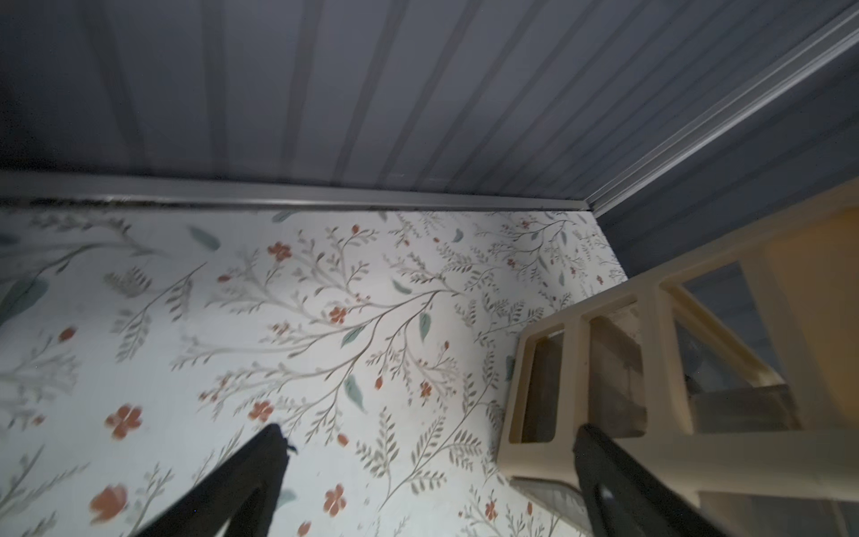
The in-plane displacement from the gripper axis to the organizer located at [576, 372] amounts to 130 millimeters right and 109 millimeters down.
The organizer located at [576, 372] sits 266 millimeters from the camera.
